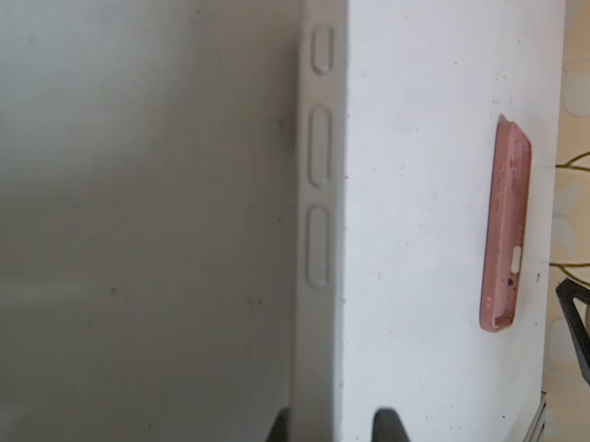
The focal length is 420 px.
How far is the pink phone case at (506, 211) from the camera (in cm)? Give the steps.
Actual size ≈ 15.8 cm
Edge pixels: (496, 330), (515, 124)
Size in pixels = √((515 − 496)² + (330 − 124)²) = 207 px
Distance = focal length × actual size / size in pixels = 420 × 15.8 / 207 = 32.1 cm
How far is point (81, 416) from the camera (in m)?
0.079
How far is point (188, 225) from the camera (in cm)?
9.5
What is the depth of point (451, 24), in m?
0.222
